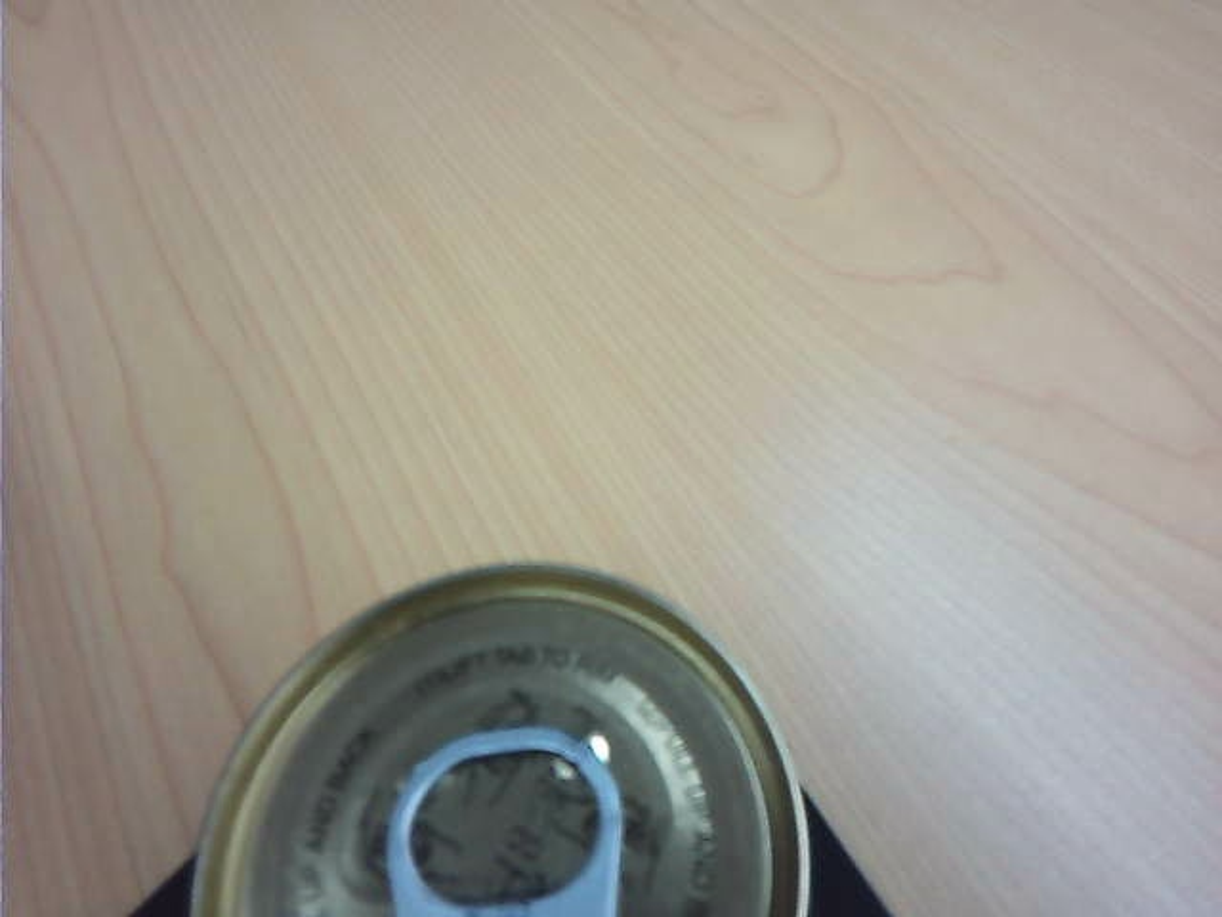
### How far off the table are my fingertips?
The tips are 68 mm up.

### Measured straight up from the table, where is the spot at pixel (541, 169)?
It's 0 mm up.

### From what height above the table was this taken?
It's 167 mm up.

